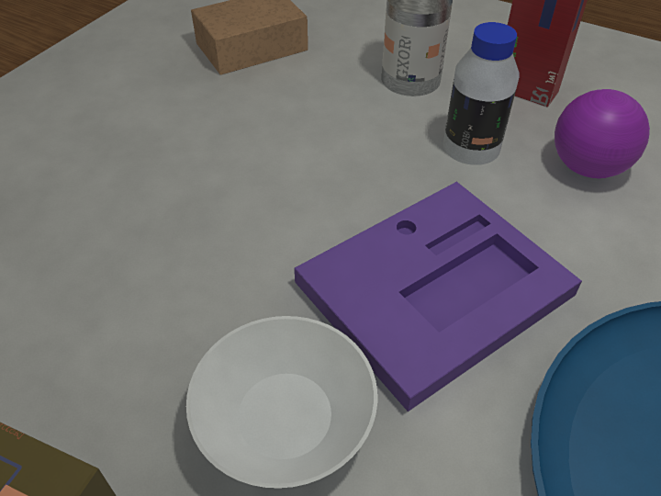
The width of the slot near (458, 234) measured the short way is 11 mm.
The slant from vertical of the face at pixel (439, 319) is 90 deg.
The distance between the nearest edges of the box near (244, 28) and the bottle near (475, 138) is 179 mm.
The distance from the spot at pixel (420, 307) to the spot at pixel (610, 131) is 190 mm.
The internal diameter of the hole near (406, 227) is 14 mm.
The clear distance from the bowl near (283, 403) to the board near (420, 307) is 13 mm.
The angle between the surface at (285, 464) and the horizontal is 45 deg.
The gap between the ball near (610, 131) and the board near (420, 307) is 78 mm.
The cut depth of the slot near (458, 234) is 7 mm.
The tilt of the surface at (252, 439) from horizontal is 0 deg.
